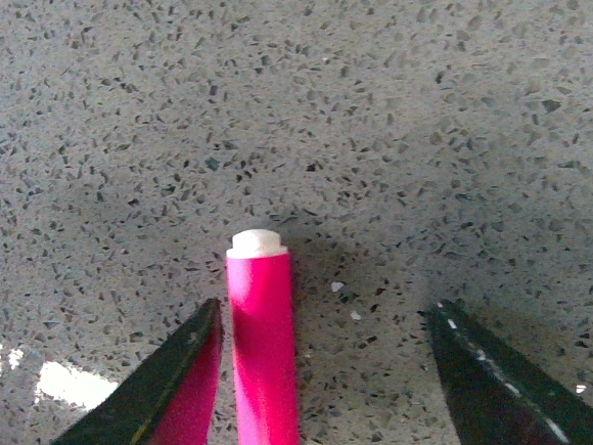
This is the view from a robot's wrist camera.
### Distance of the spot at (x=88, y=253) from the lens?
Its depth is about 11.9 cm.

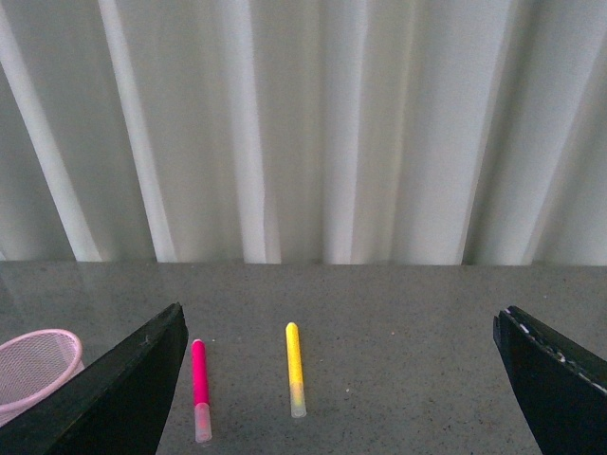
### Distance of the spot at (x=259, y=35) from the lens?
Its depth is about 47.0 cm.

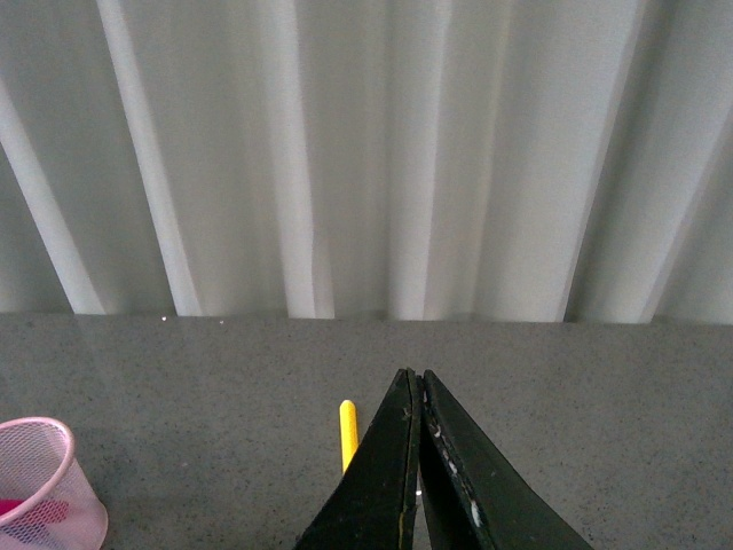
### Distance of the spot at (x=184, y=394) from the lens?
Its depth is about 50.3 cm.

